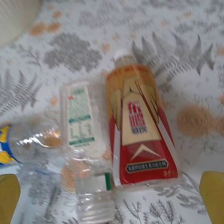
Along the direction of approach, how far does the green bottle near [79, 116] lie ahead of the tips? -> 11.7 cm
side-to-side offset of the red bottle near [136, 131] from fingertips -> right by 2.8 cm
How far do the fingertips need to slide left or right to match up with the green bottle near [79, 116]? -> left by 3.2 cm
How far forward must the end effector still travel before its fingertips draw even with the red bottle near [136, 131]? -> 8.6 cm
